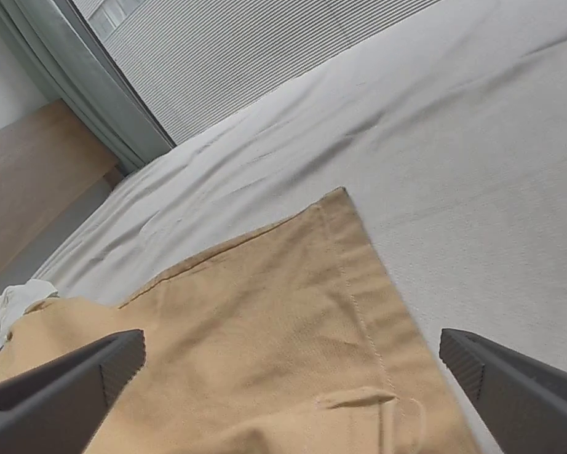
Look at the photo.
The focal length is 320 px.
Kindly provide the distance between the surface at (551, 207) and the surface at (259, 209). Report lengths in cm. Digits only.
25.0
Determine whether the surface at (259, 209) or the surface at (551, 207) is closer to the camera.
surface at (551, 207)
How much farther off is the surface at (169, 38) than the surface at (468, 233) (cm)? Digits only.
91.1
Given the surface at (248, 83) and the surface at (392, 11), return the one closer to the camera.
surface at (392, 11)
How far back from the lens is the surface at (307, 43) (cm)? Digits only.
99.3
